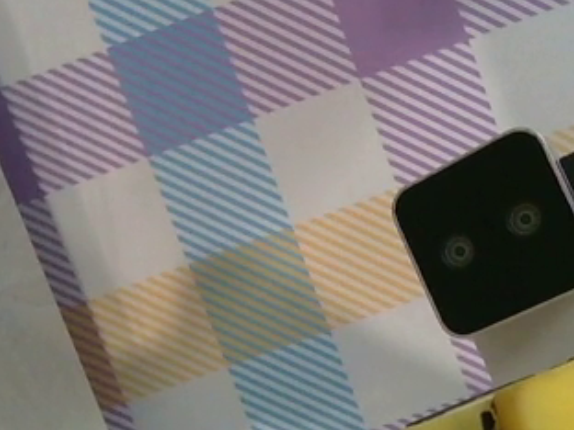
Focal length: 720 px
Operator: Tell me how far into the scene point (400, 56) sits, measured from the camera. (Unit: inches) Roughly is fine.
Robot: 22 in
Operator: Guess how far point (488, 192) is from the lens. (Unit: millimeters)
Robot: 173 mm
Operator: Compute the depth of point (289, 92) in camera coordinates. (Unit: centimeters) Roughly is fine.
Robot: 57 cm
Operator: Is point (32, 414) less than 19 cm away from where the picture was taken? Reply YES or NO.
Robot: NO
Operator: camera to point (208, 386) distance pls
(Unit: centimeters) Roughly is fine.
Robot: 58 cm
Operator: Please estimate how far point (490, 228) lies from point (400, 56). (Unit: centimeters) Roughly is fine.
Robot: 41 cm
